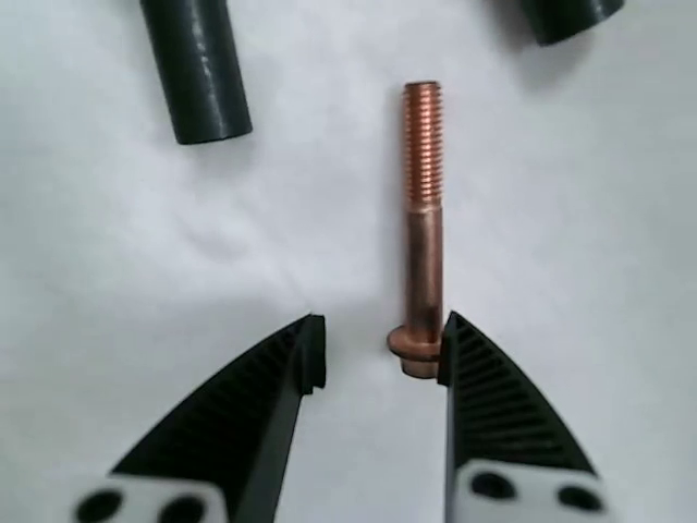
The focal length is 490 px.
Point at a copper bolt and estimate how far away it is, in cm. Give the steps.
Location: (423, 217)
Endpoints: (412, 376), (431, 82)
Size in pixels = √((431 − 412)² + (376 − 82)²) = 295 px
True size ≈ 8.1 cm
Distance from the camera = focal length × true size / size in pixels = 490 × 8.1 / 295 = 13.5 cm
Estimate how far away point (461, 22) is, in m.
0.120
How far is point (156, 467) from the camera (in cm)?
7.9
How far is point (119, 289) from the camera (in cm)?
14.6
